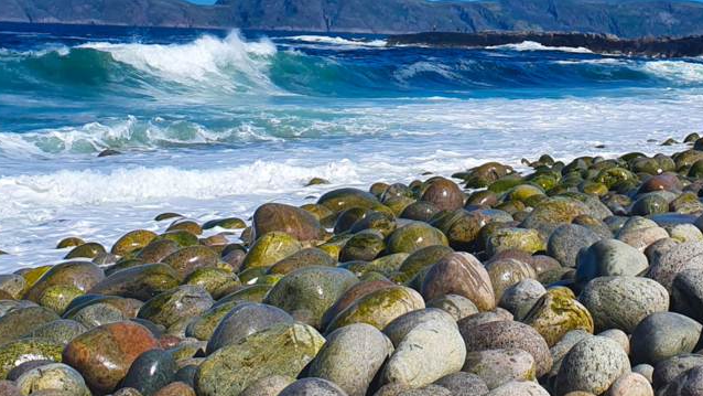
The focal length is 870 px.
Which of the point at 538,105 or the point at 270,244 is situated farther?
the point at 538,105

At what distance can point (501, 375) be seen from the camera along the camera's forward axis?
9.92 ft

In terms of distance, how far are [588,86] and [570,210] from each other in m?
21.4

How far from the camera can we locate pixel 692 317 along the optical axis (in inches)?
136

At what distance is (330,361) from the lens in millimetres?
3125

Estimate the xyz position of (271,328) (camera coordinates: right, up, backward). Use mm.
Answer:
(-309, -512, -3491)

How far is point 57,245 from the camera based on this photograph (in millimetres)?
6843

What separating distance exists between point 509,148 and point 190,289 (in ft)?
24.9

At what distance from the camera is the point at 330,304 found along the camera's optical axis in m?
4.34

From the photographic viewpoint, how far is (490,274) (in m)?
4.35

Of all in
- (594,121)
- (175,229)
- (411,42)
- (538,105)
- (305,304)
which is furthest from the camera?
(411,42)

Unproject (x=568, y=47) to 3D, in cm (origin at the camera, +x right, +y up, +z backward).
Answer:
(1825, 1266, -7189)

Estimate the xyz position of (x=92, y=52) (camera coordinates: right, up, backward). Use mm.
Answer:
(-6204, 3514, -21865)

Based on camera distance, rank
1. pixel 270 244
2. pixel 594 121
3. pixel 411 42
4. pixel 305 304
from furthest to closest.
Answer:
1. pixel 411 42
2. pixel 594 121
3. pixel 270 244
4. pixel 305 304

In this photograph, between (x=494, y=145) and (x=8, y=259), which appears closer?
(x=8, y=259)

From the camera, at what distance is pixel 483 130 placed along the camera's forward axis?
13.7m

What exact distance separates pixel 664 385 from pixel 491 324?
2.31 feet

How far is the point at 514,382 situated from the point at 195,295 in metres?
2.40

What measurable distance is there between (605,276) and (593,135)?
383 inches

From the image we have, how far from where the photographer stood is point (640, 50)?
6410cm

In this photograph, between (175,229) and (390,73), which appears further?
(390,73)

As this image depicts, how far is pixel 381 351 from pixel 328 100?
15827mm

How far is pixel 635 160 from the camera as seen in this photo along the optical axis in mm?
9257
